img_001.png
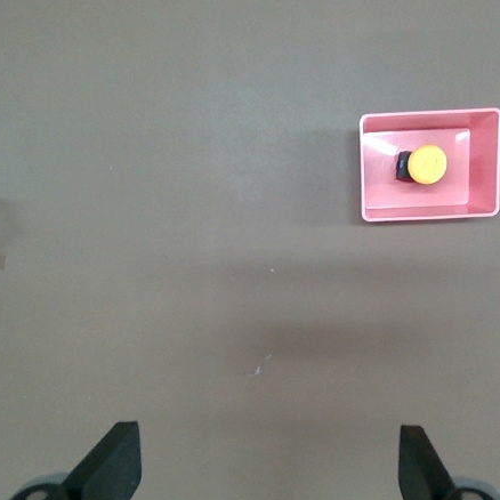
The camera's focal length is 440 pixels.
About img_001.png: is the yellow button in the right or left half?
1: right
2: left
1: right
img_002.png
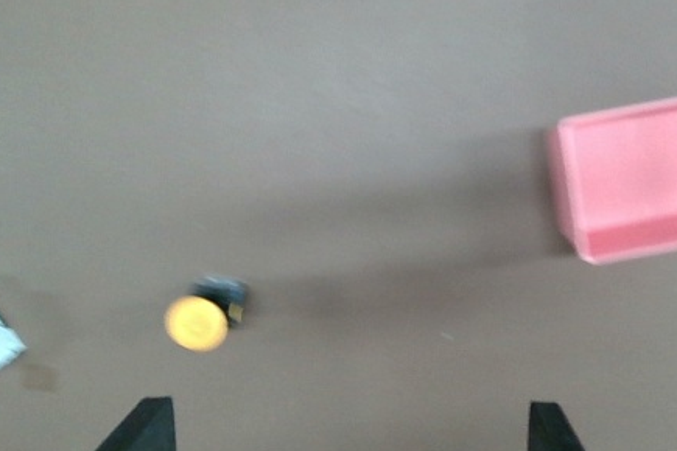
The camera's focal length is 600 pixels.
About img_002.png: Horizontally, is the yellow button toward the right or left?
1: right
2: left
2: left
